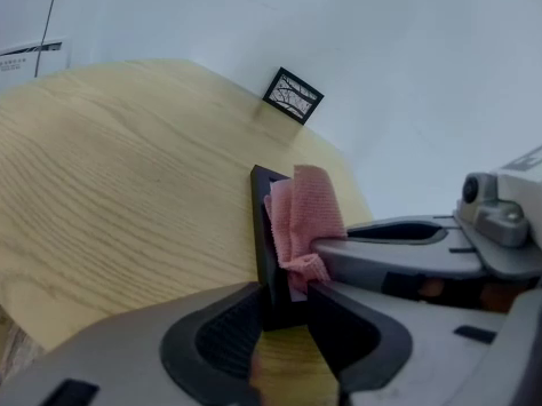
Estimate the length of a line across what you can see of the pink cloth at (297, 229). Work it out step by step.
Real size ≈ 5.2 cm
Edge pixels: (273, 237), (341, 216)
Size in the image = √((341 - 273)² + (237 - 216)²) = 71 px
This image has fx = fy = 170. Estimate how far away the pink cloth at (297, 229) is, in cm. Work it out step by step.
Depth = focal length × real size / size in the image = 170 × 5.2 / 71 = 12.5 cm
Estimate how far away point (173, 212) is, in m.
0.11
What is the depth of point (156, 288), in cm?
7.3
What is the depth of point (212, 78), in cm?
37.9
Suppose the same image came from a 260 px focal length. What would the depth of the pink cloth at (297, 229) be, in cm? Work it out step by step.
Depth = focal length × real size / size in the image = 260 × 5.2 / 71 = 19.0 cm
